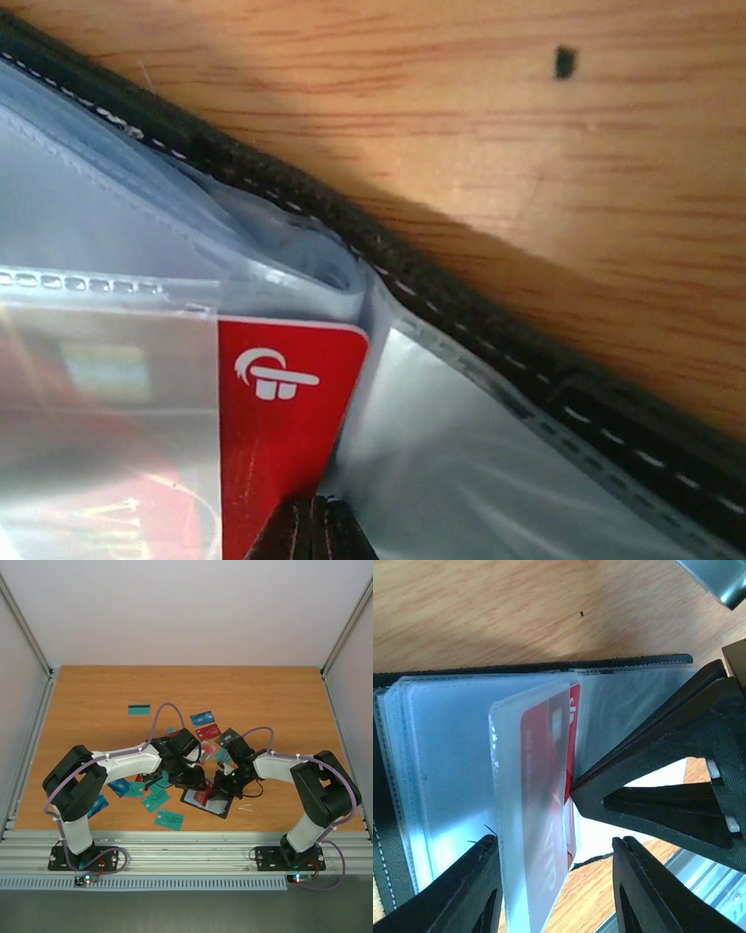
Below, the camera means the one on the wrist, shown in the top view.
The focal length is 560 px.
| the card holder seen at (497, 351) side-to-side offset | 0.7 in right |
